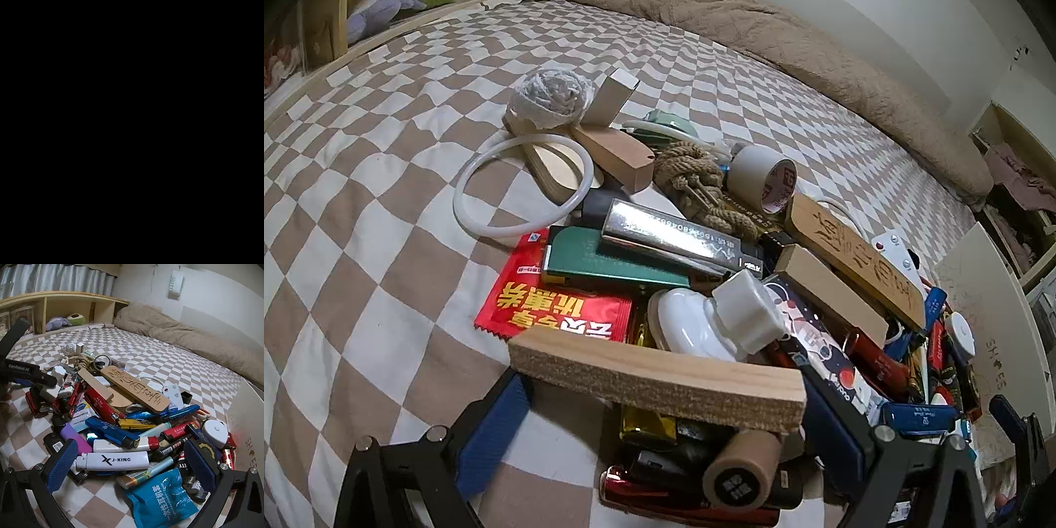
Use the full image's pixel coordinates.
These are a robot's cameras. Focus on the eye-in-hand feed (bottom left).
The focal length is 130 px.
- need distance the blue packet near <160, 495> to the beige duvet near <191, 330>
[millimetres]
- 1135 millimeters.
- Is it the white J-KING lighter near <114, 459> or the wooden shelf near <49, 310> that's closer to the camera?
- The white J-KING lighter.
- Okay, how far behind the spot at pixel <66, 333> does the beige duvet near <191, 330> sit, in millimetres?
- 237 millimeters.
